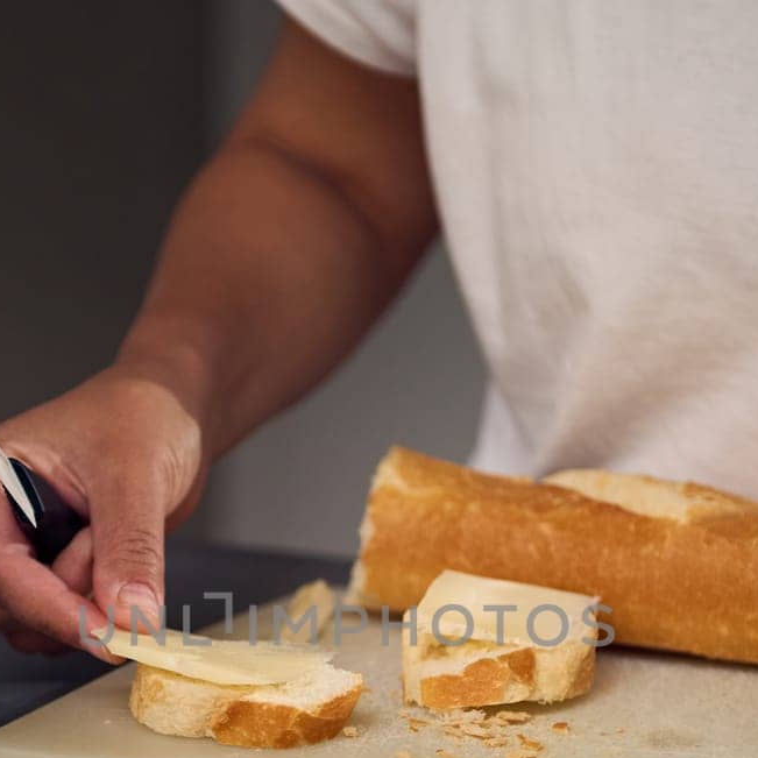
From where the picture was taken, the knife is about 94.6 centimeters away.
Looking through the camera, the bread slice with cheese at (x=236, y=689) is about 88.6 centimeters away.
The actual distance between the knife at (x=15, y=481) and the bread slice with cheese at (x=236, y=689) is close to 12.2 centimeters.
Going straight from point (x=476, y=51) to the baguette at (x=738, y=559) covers 27.4 centimeters.
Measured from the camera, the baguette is 98.2 centimeters away.
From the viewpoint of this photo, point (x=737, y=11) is 106.2 centimeters away.
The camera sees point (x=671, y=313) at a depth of 112.2 centimeters.
